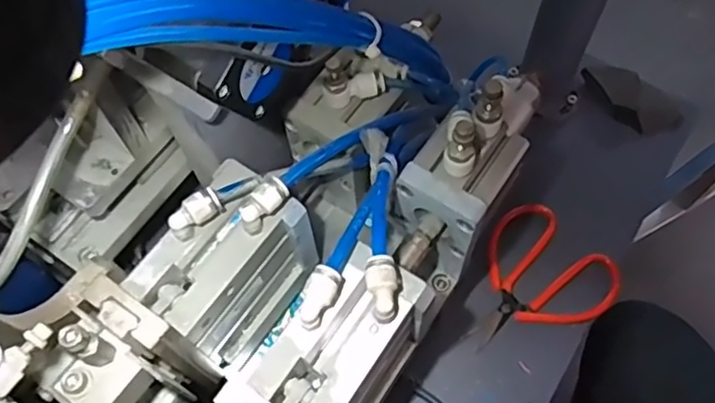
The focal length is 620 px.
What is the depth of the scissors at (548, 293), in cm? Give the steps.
Edges: (478, 350), (618, 267)
Actual size parallel to the image plane ≈ 11.4 cm
Size in the image = √((618 − 478)² + (350 − 267)²) = 163 px
Distance from the camera = focal length × actual size / size in the image = 620 × 11.4 / 163 = 43.4 cm
